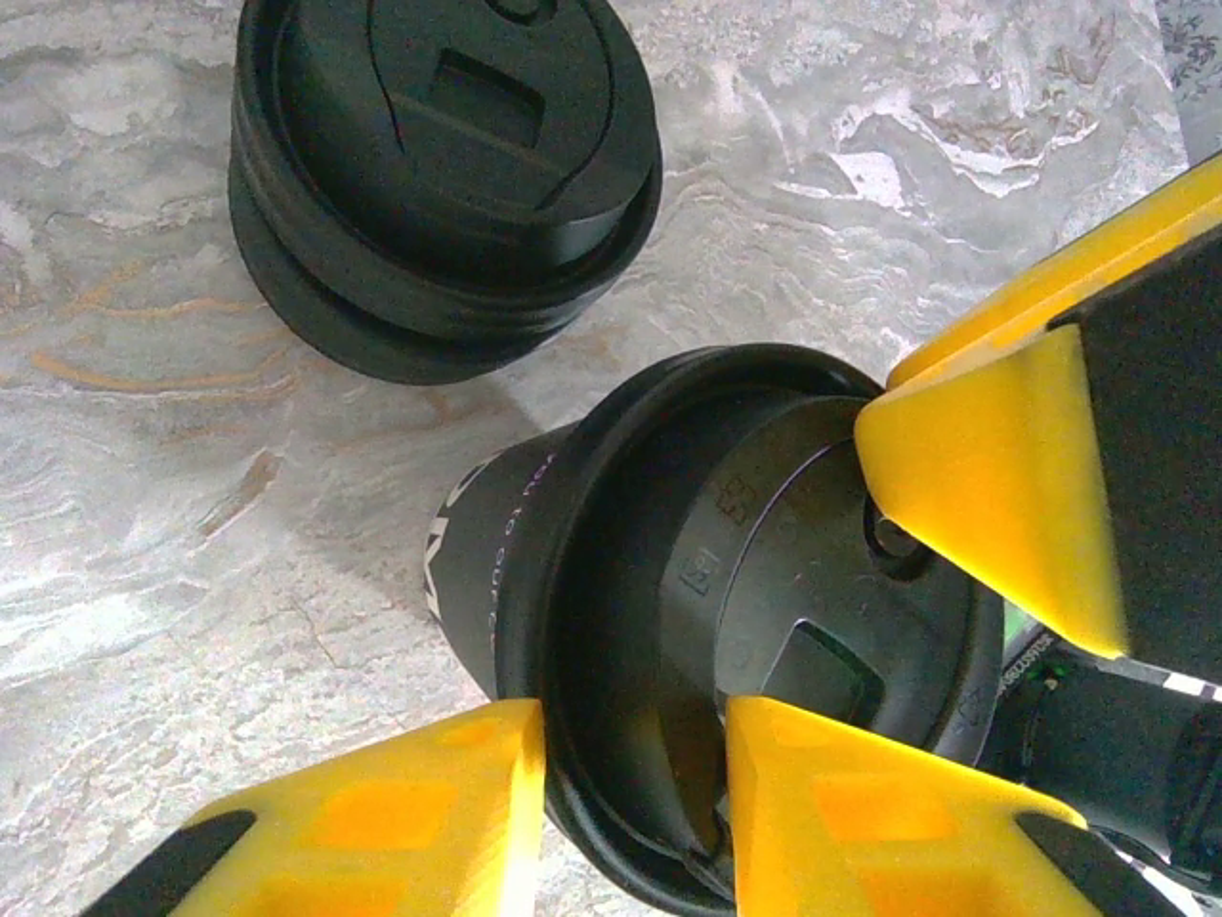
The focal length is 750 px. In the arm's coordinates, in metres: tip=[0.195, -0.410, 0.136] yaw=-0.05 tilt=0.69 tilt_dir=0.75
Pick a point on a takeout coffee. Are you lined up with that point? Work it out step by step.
Takeout coffee: at (745, 593)
Going straight down, the gripper lands at: (630, 741)
Offset right in the image ≈ 0.014 m
Offset up in the image ≈ 0.018 m
Image right, in the arm's axes = (cos(yaw), sin(yaw)) = (cos(-0.05), sin(-0.05)) = (0.999, -0.050)
Image up, in the arm's axes = (-sin(yaw), cos(yaw)) = (0.050, 0.999)
Move = offset right × image right + offset up × image up = 0.014 × (0.999, -0.050) + 0.018 × (0.050, 0.999) = (0.015, 0.017) m
Goal = tip + move = (0.195, -0.410) + (0.015, 0.017) = (0.210, -0.393) m
Length of the move = √(0.015² + 0.017²) = 0.023 m
Lined up (within 0.02 m)? 0.023 ≥ 0.02, so no
